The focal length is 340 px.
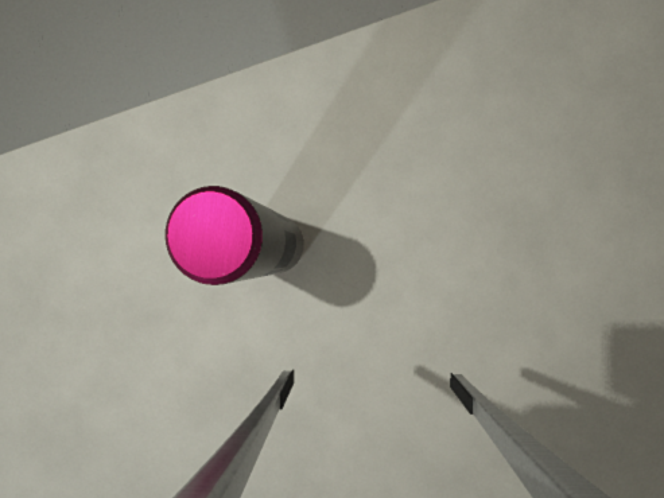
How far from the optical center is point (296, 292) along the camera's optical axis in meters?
0.309

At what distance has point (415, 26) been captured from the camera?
0.306 metres

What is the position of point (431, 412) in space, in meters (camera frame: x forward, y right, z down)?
(0.295, 0.091, 0.150)

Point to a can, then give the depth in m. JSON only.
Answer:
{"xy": [229, 237], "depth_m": 0.178}

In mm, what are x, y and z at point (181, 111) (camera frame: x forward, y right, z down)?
(324, -138, -125)

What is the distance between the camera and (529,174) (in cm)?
29.2

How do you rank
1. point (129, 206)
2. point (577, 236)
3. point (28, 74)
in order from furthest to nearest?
point (28, 74), point (129, 206), point (577, 236)

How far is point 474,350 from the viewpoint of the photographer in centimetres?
29.3

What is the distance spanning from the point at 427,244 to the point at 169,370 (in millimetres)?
268

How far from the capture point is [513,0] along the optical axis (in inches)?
11.74

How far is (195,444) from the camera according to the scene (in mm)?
314

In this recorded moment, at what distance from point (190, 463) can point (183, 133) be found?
0.310m

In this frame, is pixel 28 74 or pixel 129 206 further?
pixel 28 74

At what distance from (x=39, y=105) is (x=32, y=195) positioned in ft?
4.433

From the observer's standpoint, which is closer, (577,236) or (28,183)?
(577,236)

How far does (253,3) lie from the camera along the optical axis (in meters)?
1.255

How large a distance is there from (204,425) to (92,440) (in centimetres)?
11.2

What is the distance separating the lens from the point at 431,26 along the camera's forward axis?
304 millimetres
